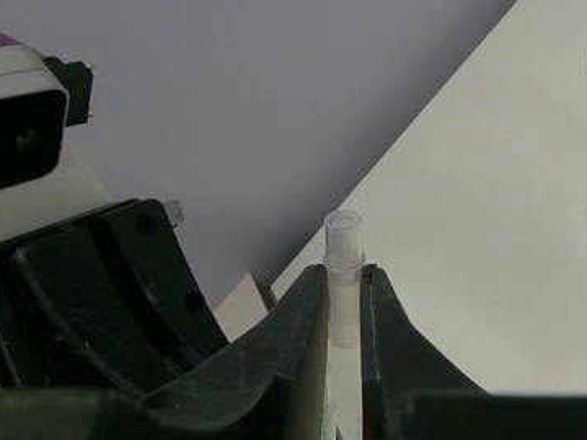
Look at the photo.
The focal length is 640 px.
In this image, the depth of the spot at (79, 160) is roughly 24 cm.
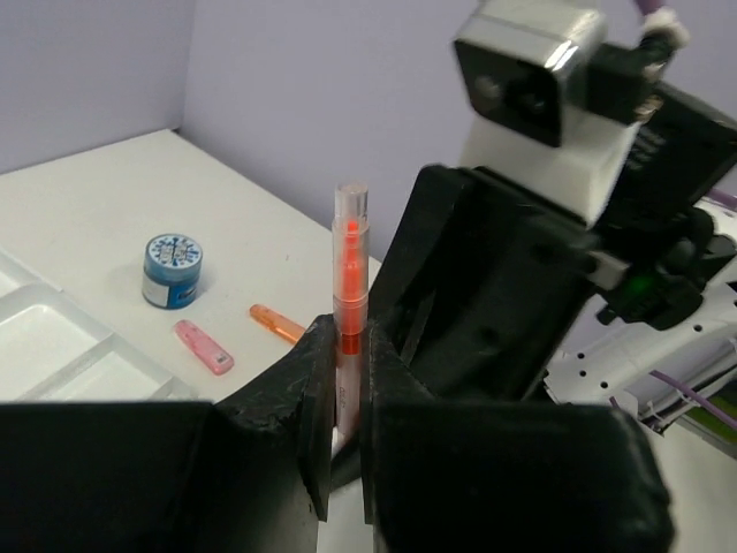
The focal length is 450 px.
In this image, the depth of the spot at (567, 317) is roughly 16 cm.
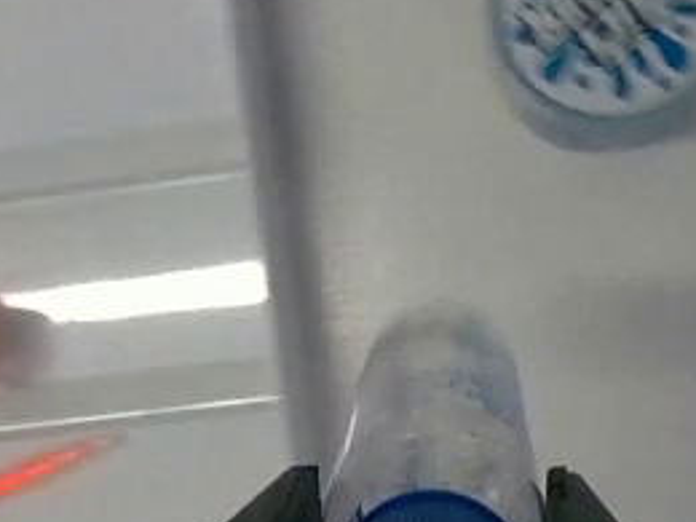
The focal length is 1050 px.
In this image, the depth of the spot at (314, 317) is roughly 36 cm.
